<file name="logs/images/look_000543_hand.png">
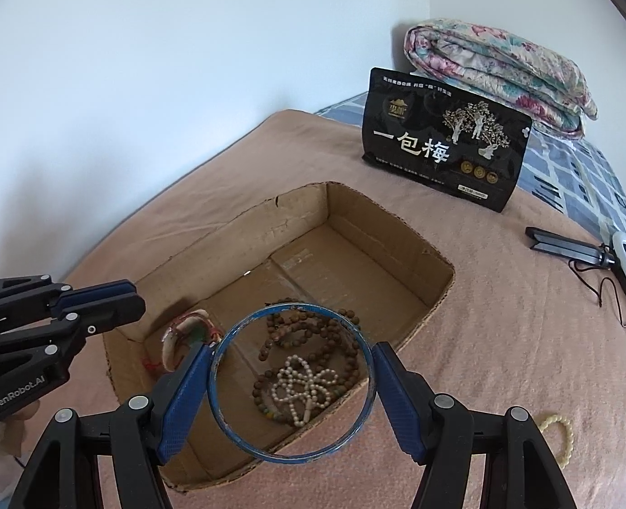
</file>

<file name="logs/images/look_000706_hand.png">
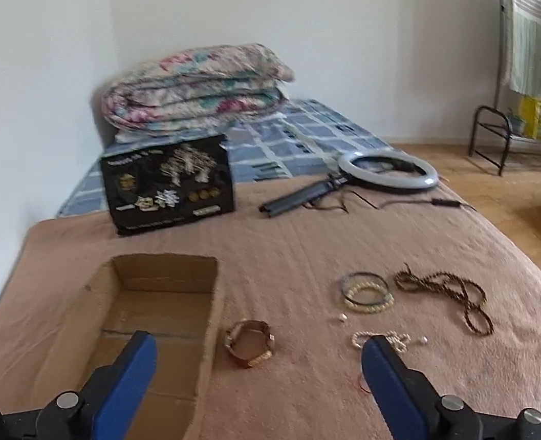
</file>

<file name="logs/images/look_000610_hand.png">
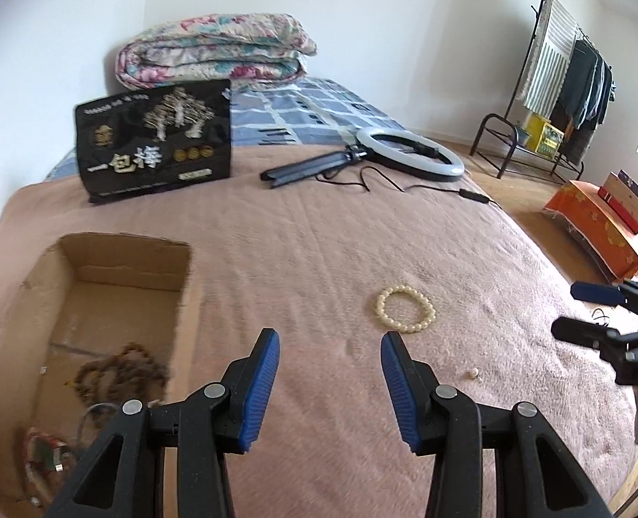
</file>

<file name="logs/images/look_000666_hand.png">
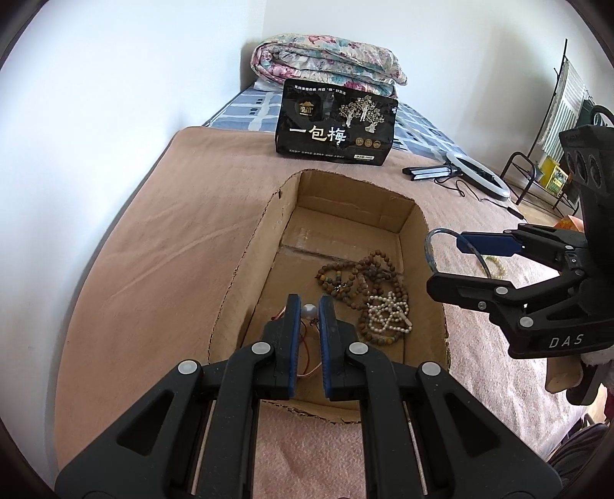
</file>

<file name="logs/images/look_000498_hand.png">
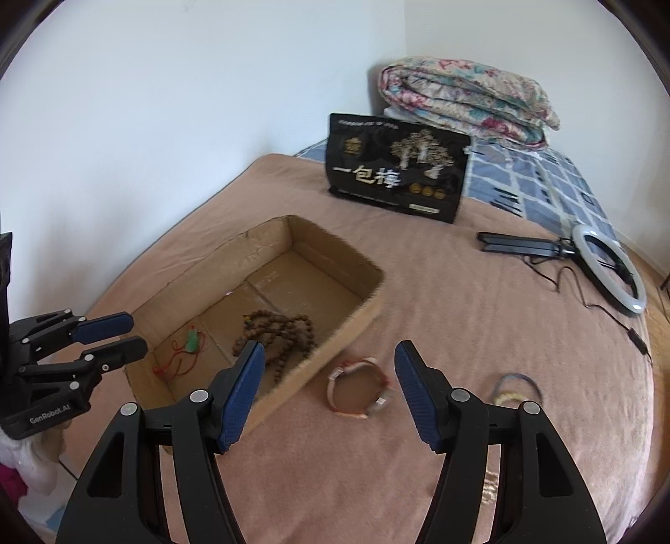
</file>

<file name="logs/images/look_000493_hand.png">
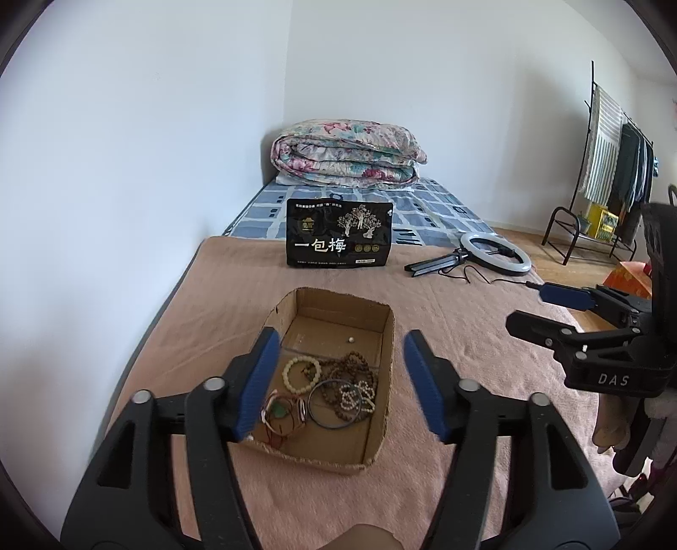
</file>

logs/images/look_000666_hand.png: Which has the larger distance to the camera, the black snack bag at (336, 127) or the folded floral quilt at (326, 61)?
the folded floral quilt

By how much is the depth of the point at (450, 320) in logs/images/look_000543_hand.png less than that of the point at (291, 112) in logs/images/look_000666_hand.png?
13.9 cm

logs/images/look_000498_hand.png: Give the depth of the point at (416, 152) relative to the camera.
34.3 cm

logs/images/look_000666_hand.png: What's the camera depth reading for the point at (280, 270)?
25.1 cm

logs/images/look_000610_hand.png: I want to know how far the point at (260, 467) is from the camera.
15.1 cm

